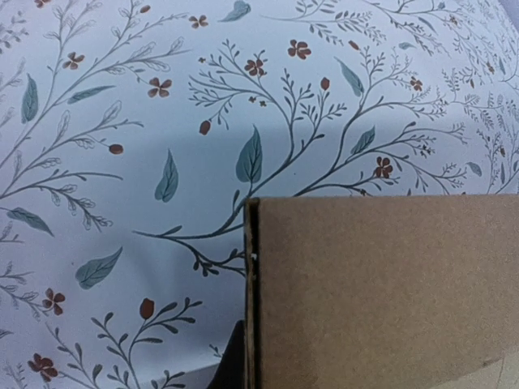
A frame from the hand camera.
1. Would shoving the leaf-and-flower patterned cloth at [152, 113] leftward bring it closer to the middle of the picture?
no
2. Would a gripper nudging the leaf-and-flower patterned cloth at [152, 113] straight to the image's vertical midline push it right or left?
right
3. Does dragging the plain brown thin cardboard box at [381, 292] leftward take it away from the middle of the image?
no
